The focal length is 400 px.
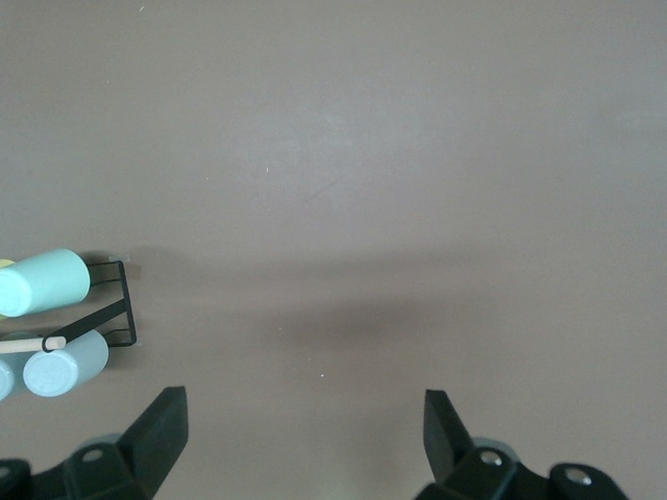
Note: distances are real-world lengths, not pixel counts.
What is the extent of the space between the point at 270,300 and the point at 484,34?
487 millimetres

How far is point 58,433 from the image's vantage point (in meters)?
0.638

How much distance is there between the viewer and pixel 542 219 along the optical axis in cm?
59.5

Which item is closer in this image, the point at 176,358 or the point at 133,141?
the point at 133,141

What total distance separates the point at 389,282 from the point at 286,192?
20.3 centimetres

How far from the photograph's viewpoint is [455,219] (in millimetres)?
595

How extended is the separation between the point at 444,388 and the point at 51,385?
0.532 meters

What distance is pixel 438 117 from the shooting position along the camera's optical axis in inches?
22.58

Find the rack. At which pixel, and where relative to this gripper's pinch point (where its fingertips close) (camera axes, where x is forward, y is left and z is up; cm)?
(122, 302), offset (43.1, 30.7, -1.6)

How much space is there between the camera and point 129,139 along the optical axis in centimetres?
57.4

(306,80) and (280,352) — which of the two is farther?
(280,352)

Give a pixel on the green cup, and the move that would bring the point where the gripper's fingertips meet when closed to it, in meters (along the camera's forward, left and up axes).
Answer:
[44, 281], offset (0.297, 0.326, 0.025)

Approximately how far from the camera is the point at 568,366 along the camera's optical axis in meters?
0.627

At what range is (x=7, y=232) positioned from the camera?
0.592 meters

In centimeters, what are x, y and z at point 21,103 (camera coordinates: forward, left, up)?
(56.6, 44.6, 21.0)

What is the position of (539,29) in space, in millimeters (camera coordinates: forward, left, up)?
(557, -284, 310)

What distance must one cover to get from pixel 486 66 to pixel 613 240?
0.321m

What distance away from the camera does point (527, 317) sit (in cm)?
61.6
